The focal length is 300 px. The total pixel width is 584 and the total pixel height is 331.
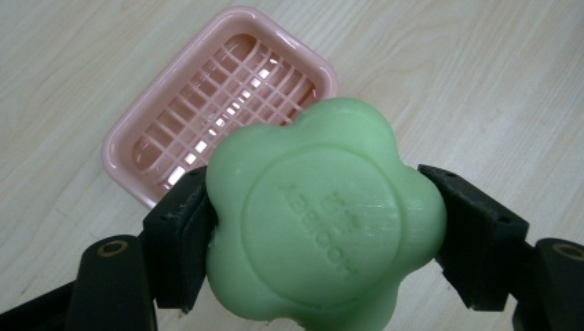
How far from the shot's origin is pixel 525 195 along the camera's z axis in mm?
195

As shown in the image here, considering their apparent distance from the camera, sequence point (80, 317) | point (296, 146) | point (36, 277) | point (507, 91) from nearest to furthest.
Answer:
point (80, 317)
point (296, 146)
point (36, 277)
point (507, 91)

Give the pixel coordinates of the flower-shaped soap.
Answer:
(320, 218)

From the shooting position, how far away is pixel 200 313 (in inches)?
6.93

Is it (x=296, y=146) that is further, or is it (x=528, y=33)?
(x=528, y=33)

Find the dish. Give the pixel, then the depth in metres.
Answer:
[154, 135], 0.174 metres

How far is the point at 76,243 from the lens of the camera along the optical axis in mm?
179

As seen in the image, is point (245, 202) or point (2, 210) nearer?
point (245, 202)

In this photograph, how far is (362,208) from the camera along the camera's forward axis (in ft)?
0.231

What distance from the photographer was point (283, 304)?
7.2 cm

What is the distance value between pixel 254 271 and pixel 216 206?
18 millimetres

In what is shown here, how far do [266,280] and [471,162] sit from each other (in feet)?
0.585

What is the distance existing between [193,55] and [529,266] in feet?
0.561

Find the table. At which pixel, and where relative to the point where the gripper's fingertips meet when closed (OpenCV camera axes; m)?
(482, 83), offset (0.121, -0.064, 0.090)

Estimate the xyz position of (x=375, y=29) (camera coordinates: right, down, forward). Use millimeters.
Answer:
(57, -94, 206)

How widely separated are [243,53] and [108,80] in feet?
0.299

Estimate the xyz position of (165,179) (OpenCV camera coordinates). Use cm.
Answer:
(-7.3, 0.8, 17.3)

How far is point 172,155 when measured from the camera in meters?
0.175

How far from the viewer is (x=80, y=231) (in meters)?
0.180

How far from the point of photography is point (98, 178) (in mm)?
185
